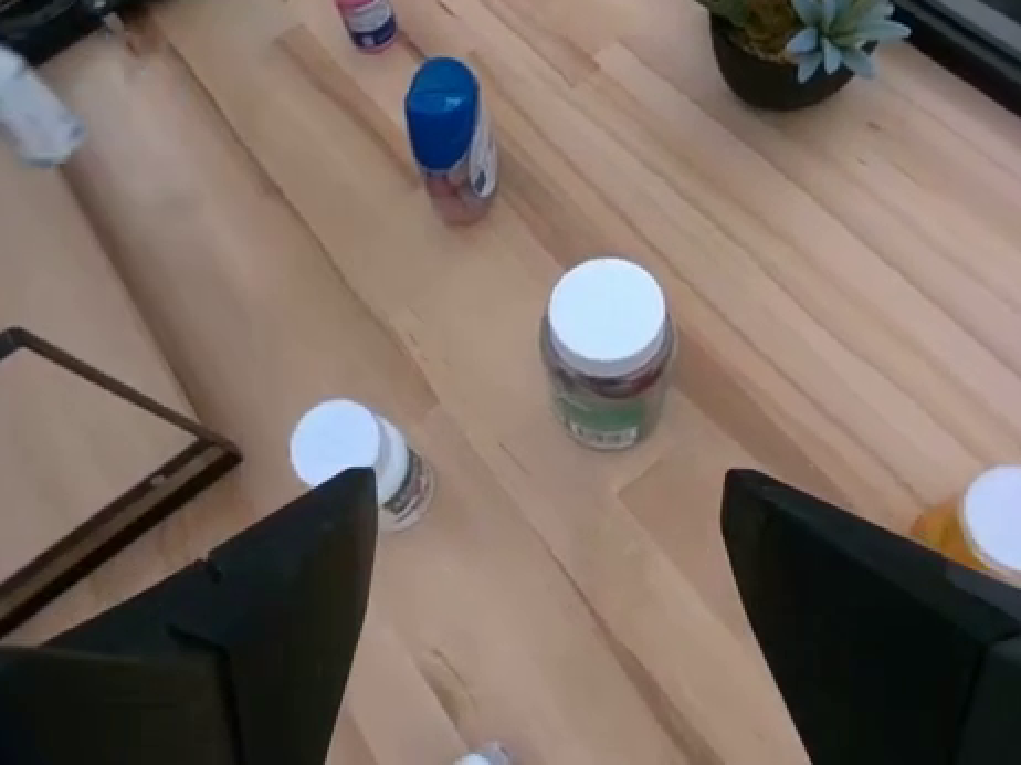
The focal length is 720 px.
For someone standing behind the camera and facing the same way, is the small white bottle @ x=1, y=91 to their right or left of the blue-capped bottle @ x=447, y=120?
Left.
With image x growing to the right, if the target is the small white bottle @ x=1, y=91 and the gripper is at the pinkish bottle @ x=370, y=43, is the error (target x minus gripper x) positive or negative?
Negative.
